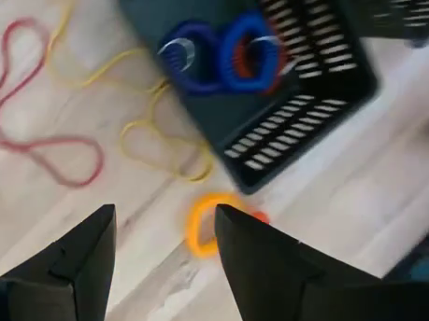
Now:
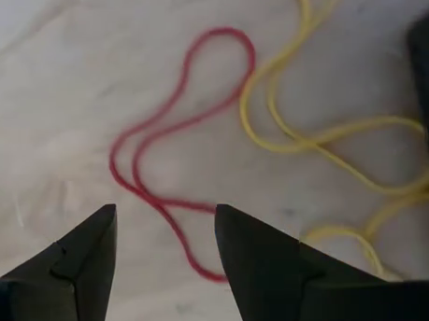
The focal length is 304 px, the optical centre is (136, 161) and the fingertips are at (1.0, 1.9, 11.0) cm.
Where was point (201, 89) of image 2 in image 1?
[21, 62]
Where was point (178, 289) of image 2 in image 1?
[61, 206]
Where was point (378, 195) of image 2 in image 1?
[143, 95]
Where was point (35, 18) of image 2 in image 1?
out of view
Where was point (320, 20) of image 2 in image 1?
[69, 4]
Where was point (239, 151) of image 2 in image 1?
[60, 94]
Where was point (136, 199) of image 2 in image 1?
[6, 151]
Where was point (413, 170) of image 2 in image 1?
[153, 75]
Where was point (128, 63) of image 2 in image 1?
out of view
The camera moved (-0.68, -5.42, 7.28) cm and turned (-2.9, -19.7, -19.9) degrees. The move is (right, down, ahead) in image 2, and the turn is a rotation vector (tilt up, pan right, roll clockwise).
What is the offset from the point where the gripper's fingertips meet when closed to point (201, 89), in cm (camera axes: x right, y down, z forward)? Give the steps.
In image 1: (21, 62)
Lens distortion: small
Corrected for the turn = (21, 62) rotated by (2.9, 19.7, 19.9) degrees = (169, 35)
Parallax in y = 35 − 89 = -54 px
Pixels from centre = 35 − 161 = -126 px
Depth = (focal length × move down − pixels from centre × move ahead) / parallax = (304 × (-5.42) − (-126) × 7.28) / (-54) = (-1647.68 − (-917.28)) / (-54) = -730.4 / (-54) = 13.5 cm
Right of the camera = (x − centre x) × depth / focal length = (201 − 136) × 13.5 / 304 = 2.9 cm
Down from the camera = (y − centre y) × depth / focal length = (89 − 161) × 13.5 / 304 = -3.2 cm
From the fingertips = (right, down, depth) − fingertips = (2.9, -3.2, 13.5) − (1.0, 1.9, 11.0) = (1.9, -5.1, 2.5) cm
Between the fingers? no
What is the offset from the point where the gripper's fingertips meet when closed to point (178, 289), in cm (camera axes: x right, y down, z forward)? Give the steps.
In image 1: (61, 206)
Lens distortion: small
Corrected for the turn = (61, 206) rotated by (2.9, 19.7, 19.9) degrees = (157, 180)
Parallax in y = 180 − 289 = -109 px
Pixels from centre = 180 − 161 = 19 px
Depth = (focal length × move down − pixels from centre × move ahead) / parallax = (304 × (-5.42) − 19 × 7.28) / (-109) = (-1647.68 − 138.32) / (-109) = -1786 / (-109) = 16.4 cm
Right of the camera = (x − centre x) × depth / focal length = (178 − 136) × 16.4 / 304 = 2.3 cm
Down from the camera = (y − centre y) × depth / focal length = (289 − 161) × 16.4 / 304 = 6.9 cm
From the fingertips = (right, down, depth) − fingertips = (2.3, 6.9, 16.4) − (1.0, 1.9, 11.0) = (1.3, 5.0, 5.4) cm
Between the fingers? no
